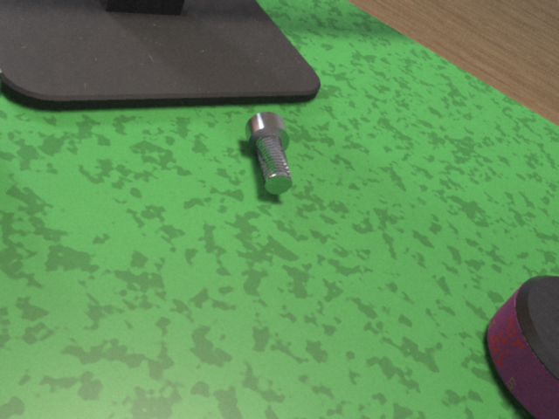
The camera is separated from the point at [243, 36] by 469 mm.
The z-distance from the camera to the bolt near [270, 149] is 367 mm.
In this image, the depth of the point at [126, 83] is roughly 378 mm.
The distance between the lens and the point at [435, 39] is 2781 mm.
Seen from the camera, the point at [66, 38] lies at a depth of 389 mm.
The z-distance from the camera to the point at [156, 54] is 411 mm.
From the bolt near [270, 149] to the point at [82, 273] it is 132 mm.
The z-distance from the camera to the point at [82, 273] is 283 mm.
